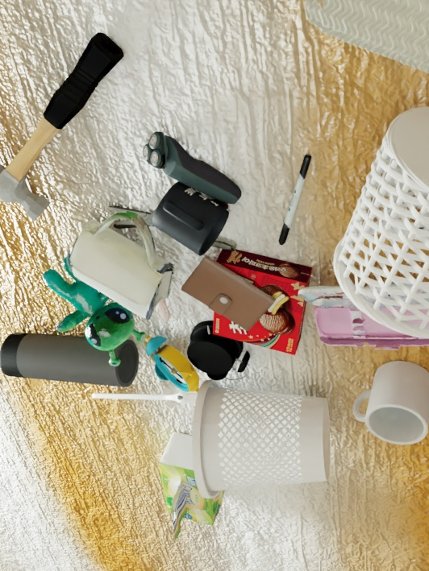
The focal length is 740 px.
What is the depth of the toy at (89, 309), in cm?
119.9
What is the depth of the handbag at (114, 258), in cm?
107.7
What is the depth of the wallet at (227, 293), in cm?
107.7
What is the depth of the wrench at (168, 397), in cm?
133.8
